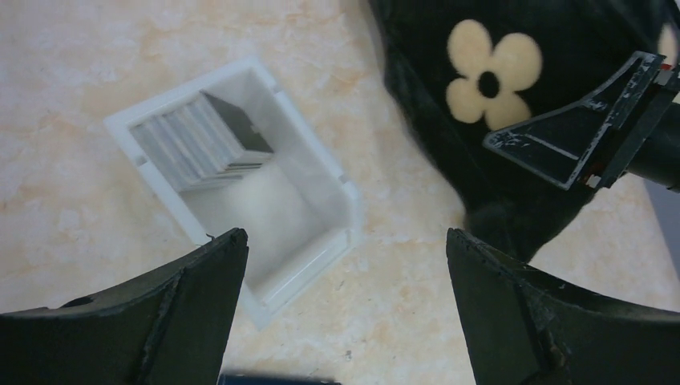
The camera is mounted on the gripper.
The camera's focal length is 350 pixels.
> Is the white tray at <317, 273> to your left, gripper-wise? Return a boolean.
true
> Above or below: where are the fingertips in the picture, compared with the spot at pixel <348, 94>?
below
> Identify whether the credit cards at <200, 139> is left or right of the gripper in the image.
left
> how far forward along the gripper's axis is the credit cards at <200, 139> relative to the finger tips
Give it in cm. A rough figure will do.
around 10 cm
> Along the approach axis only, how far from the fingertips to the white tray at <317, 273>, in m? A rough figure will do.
around 0.06 m
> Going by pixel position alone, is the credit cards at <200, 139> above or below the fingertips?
above
